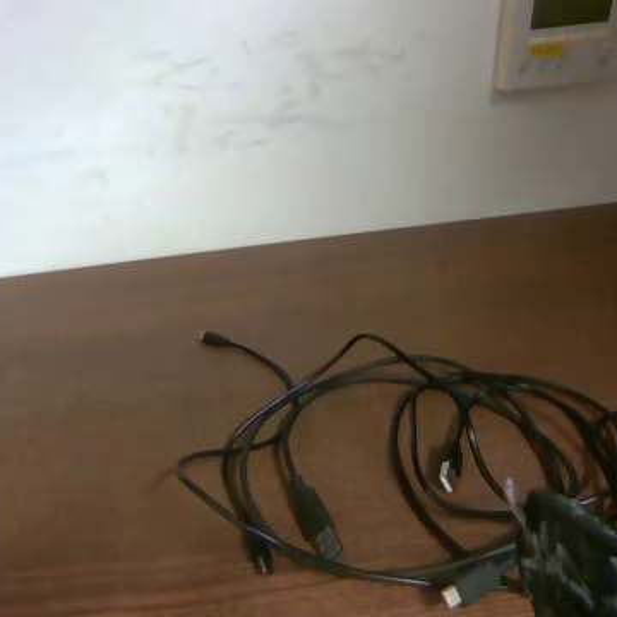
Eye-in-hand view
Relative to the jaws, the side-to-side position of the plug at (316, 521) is 3.0 cm right.
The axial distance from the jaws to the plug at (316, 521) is 14.2 cm.
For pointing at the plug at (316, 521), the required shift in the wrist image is down.
